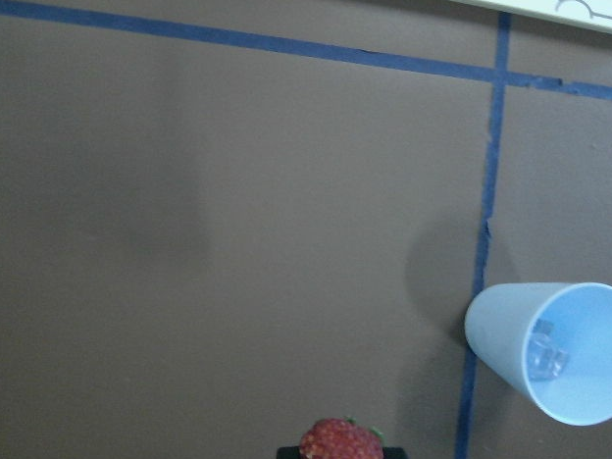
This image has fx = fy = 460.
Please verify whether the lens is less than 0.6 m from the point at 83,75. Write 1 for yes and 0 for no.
1
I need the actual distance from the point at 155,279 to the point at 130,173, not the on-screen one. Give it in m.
0.069 m
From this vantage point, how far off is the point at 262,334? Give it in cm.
30.1 cm
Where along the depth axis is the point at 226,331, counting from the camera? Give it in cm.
29.7 cm
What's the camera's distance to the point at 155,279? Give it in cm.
29.1 cm
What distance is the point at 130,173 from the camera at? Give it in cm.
28.8 cm
